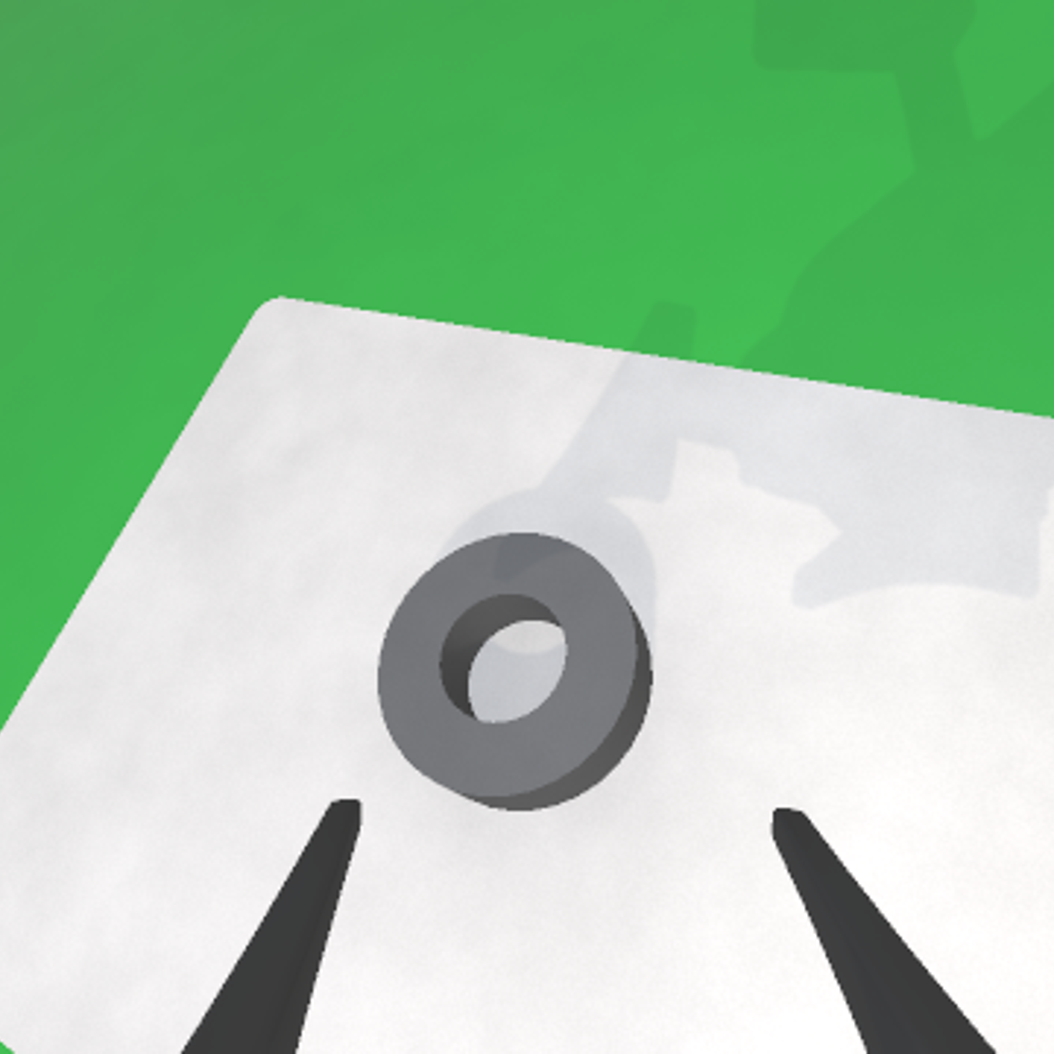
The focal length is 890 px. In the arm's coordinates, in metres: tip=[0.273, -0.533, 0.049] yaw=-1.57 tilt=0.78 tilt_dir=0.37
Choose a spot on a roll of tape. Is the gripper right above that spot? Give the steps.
Roll of tape: at (452, 642)
Spot straight below the gripper: (644, 862)
Offset right in the picture ≈ -0.043 m
Offset up in the picture ≈ 0.051 m
Picture right, in the arm's axes = (cos(yaw), sin(yaw)) = (cos(-1.57), sin(-1.57)) = (0.001, -1.000)
Picture up, in the arm's axes = (-sin(yaw), cos(yaw)) = (1.000, 0.001)
Move = offset right × picture right + offset up × picture up = -0.043 × (0.001, -1.000) + 0.051 × (1.000, 0.001) = (0.051, 0.043) m
New position = tip + move = (0.273, -0.533) + (0.051, 0.043) = (0.324, -0.490) m
Length of the move = √(0.051² + 0.043²) = 0.067 m
Lined up (within 0.02 m)? 0.067 ≥ 0.02, so no
